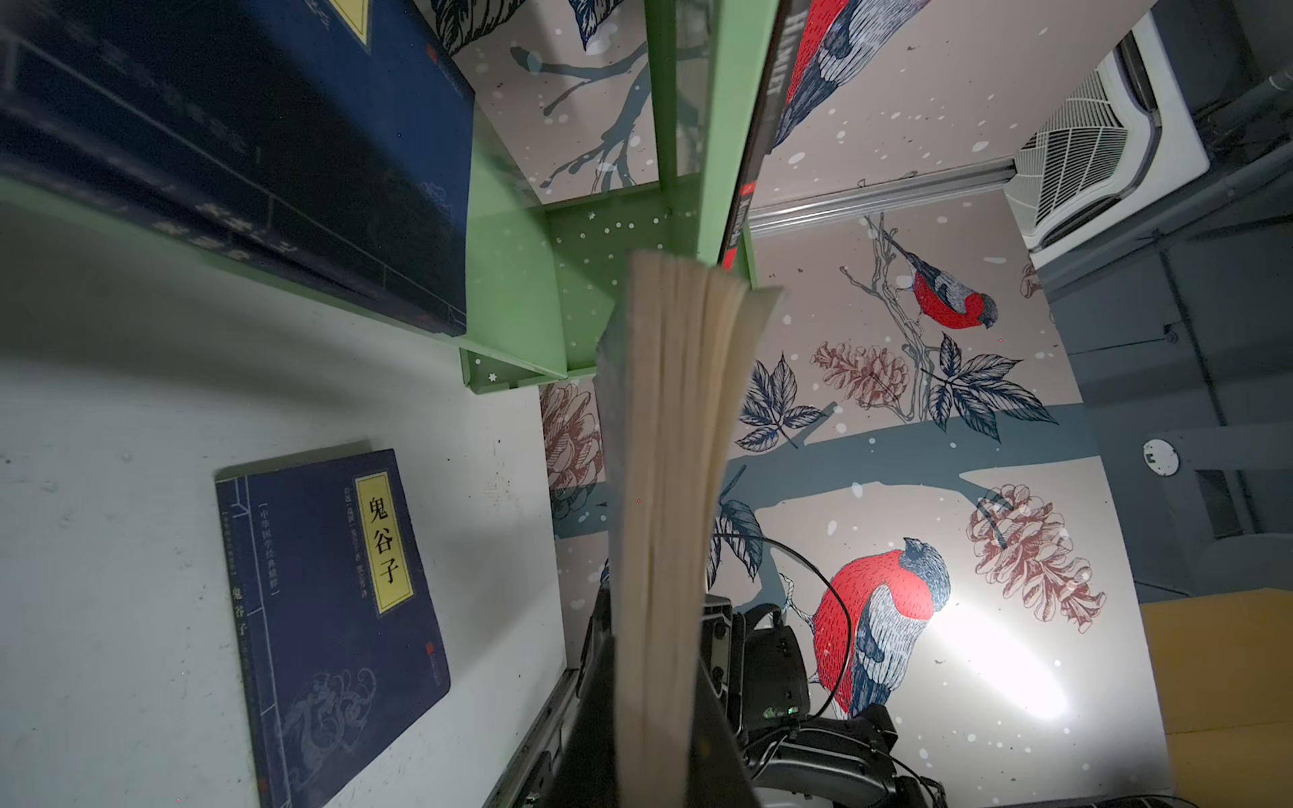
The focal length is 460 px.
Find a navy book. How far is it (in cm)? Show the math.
Position in the image: (334, 613)
Edges: (238, 646), (435, 616)
Size in pixels = sqrt((435 - 238)**2 + (646 - 616)**2) = 199 px
Actual size ~ 13.3 cm
Depth = focal length * actual size / size in pixels = 460 * 13.3 / 199 = 30.7 cm
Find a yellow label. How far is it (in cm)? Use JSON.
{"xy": [392, 584], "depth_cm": 33.5}
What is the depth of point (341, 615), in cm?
29.2
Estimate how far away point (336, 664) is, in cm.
28.3
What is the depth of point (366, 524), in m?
0.325
